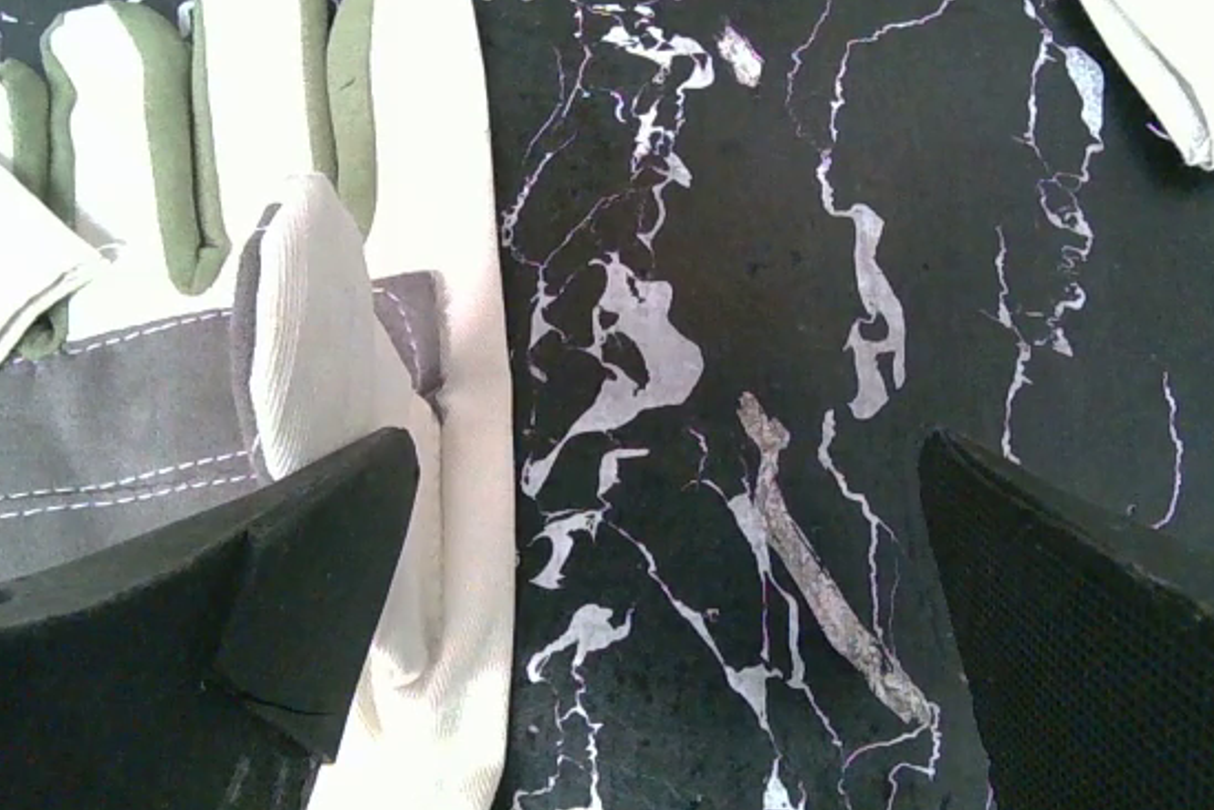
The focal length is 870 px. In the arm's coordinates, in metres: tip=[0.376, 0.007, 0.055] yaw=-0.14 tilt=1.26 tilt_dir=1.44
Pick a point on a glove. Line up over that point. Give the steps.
Glove: pixel (255, 169)
Where the gripper would land: (675, 496)
Gap right in the picture ≈ -0.100 m
Gap up in the picture ≈ 0.076 m
Picture right, in the arm's axes = (cos(yaw), sin(yaw)) = (cos(-0.14), sin(-0.14)) = (0.990, -0.140)
Picture up, in the arm's axes = (-sin(yaw), cos(yaw)) = (0.140, 0.990)
Move = gap right * picture right + gap up * picture up = -0.100 * (0.990, -0.140) + 0.076 * (0.140, 0.990) = (-0.088, 0.089) m
Target = tip + move = (0.376, 0.007) + (-0.088, 0.089) = (0.288, 0.096) m
Length of the move = sqrt((-0.088)^2 + 0.089^2) = 0.125 m
Lined up already (within 0.02 m)? 0.125 >= 0.02, so no
